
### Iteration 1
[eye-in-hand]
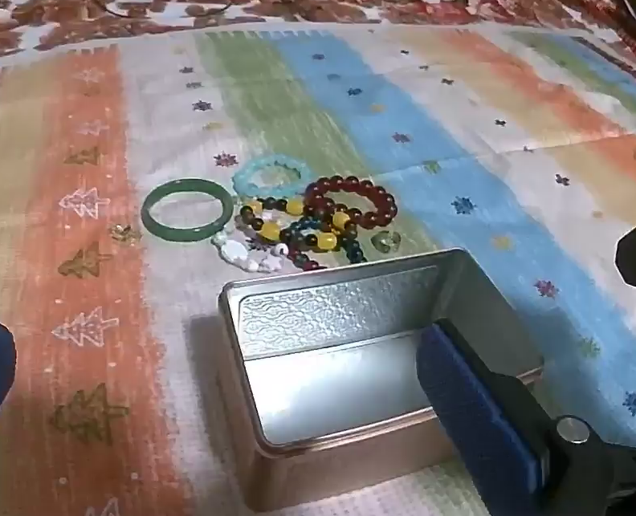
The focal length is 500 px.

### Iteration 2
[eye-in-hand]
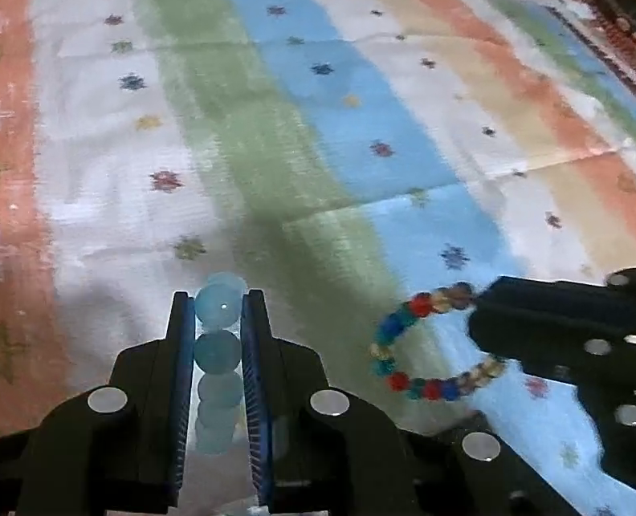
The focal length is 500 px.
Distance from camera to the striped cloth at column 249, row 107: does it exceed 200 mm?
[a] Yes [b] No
[a] Yes
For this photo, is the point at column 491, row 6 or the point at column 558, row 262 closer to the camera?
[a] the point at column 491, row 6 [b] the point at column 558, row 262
[b] the point at column 558, row 262
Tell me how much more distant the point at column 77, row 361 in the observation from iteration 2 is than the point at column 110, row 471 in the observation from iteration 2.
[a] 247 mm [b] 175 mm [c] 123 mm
[b] 175 mm
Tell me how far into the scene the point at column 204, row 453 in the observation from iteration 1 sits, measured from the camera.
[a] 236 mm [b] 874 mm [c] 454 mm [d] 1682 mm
[a] 236 mm
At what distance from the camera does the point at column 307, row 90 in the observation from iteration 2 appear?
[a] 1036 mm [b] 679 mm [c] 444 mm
[c] 444 mm
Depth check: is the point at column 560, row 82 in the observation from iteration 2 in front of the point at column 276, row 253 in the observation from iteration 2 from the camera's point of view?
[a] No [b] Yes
[a] No
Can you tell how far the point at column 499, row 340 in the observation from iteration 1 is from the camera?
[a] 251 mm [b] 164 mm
[a] 251 mm
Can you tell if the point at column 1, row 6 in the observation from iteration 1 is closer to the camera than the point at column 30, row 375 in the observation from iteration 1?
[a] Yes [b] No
[b] No
